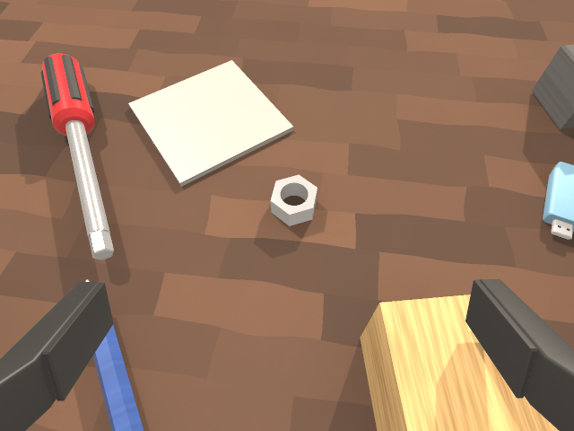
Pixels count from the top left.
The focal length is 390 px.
**Question:** In image terms, is the block near [437, 372] left of the end effector? True or false?
**Answer:** false

**Question:** In image terms, is the tile near [209, 120] left of the end effector? True or false?
**Answer:** true

**Question:** In image terms, is the plug left of the end effector? True or false?
**Answer:** false

**Question:** In image terms, is the screwdriver left of the end effector? True or false?
**Answer:** true

**Question:** In image terms, is point [442, 146] left of the end effector? True or false?
**Answer:** false

**Question:** In image terms, is point [551, 108] left of the end effector? True or false?
**Answer:** false

**Question:** How far the fingers are from the nut? A rough figure will do.
**Answer:** ~83 mm

